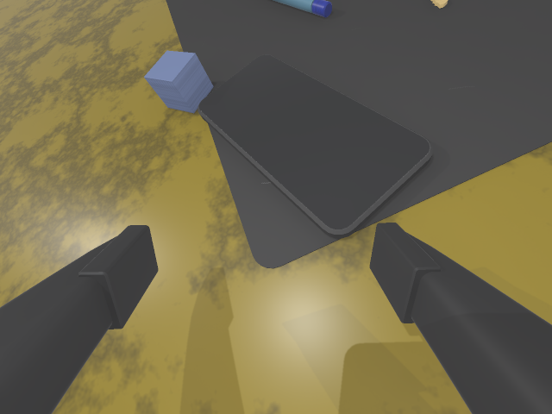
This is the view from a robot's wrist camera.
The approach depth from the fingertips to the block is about 11.7 cm.
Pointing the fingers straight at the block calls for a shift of 5.9 cm left and 6.2 cm up.
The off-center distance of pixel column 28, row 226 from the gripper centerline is 17.6 cm left.
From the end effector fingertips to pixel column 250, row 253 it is 4.0 cm.
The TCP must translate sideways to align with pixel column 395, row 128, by 6.9 cm right.
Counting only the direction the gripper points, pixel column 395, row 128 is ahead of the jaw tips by 5.6 cm.
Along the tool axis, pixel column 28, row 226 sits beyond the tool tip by 9.1 cm.
